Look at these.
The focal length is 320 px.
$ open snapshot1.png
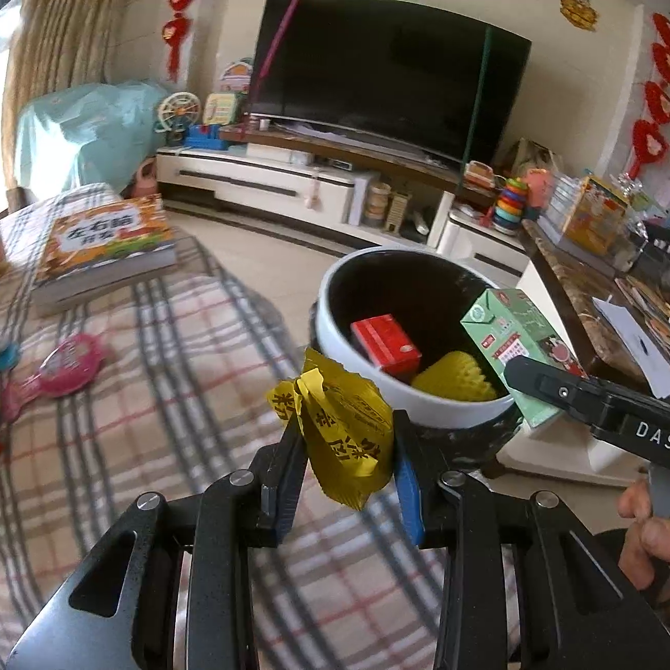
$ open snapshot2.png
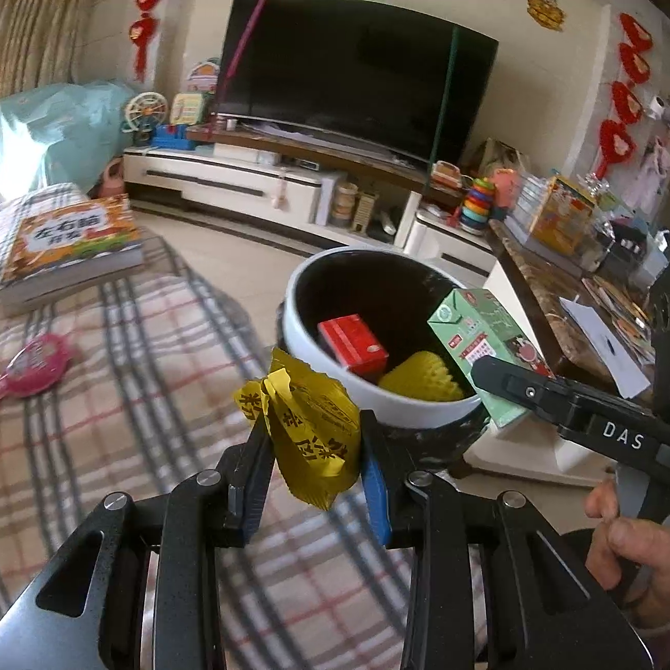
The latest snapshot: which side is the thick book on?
left
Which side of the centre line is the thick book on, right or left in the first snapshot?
left
